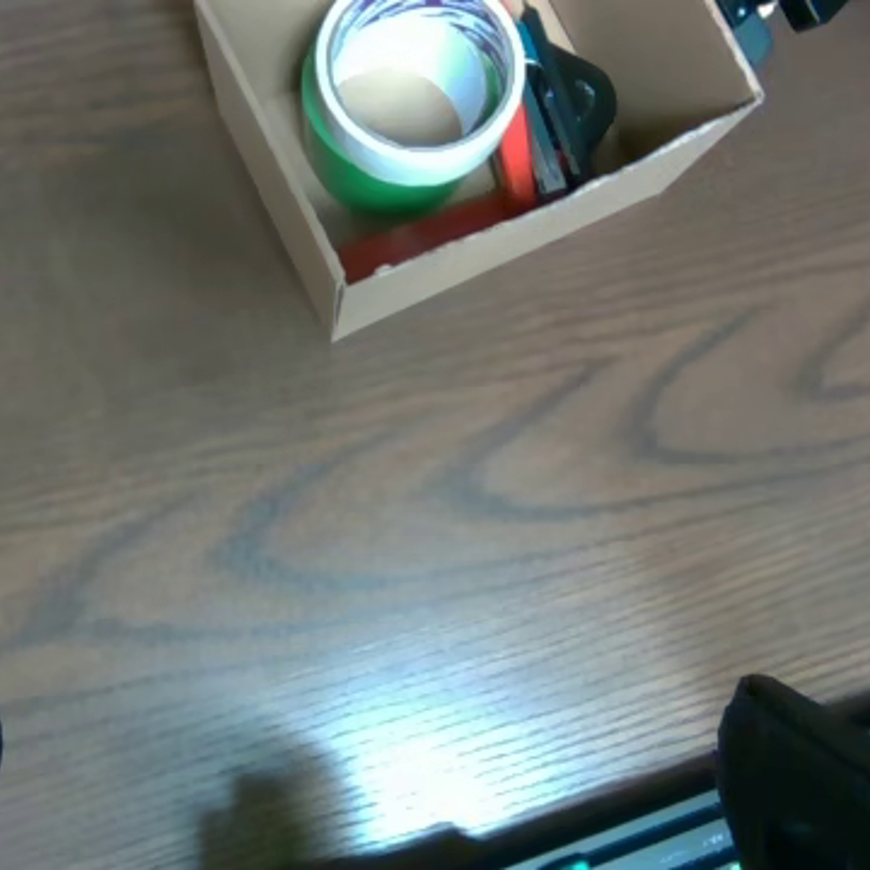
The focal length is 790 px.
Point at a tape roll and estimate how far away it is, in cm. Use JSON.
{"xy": [448, 39], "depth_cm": 35.7}
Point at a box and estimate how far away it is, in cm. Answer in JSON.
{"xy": [663, 47], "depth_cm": 34.9}
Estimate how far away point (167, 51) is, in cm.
40.6
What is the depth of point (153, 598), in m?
0.374
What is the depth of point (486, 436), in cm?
39.2
